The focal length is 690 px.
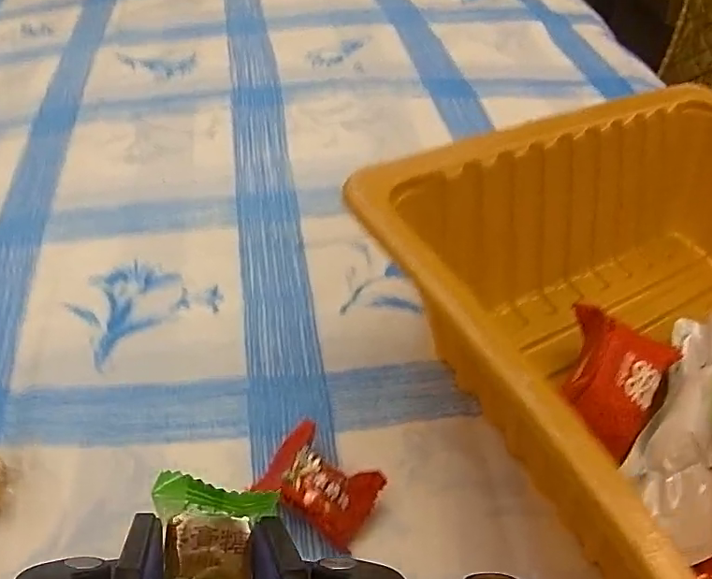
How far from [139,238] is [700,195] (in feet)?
0.866

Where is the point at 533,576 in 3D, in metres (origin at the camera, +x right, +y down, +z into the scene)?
(0.057, 0.085, 0.197)

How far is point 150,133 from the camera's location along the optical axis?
0.368m

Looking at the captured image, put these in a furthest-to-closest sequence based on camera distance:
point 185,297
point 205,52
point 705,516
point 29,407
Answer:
point 205,52, point 185,297, point 29,407, point 705,516

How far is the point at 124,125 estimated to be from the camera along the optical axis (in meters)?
0.375

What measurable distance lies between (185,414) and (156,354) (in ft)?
0.102

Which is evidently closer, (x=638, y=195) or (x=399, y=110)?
(x=638, y=195)

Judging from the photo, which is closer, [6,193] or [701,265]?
[701,265]

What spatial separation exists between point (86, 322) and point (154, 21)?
0.316 metres

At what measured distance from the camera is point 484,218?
0.251 metres

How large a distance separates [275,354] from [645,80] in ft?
1.116

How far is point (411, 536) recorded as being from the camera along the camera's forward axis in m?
0.205

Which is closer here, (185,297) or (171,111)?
(185,297)

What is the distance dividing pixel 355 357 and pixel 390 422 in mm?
31

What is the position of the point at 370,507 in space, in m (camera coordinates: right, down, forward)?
(0.006, 0.065, 0.203)

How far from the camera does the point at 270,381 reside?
0.246 metres

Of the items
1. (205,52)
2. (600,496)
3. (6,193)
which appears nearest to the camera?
(600,496)

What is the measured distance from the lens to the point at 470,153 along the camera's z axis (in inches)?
9.49

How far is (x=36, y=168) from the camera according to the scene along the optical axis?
34.5 cm

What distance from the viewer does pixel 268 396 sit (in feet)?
0.792

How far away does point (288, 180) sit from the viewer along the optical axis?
33.4 cm

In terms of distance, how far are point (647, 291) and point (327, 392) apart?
0.151 m

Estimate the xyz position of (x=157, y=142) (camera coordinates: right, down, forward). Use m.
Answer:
(-0.103, -0.080, 0.360)
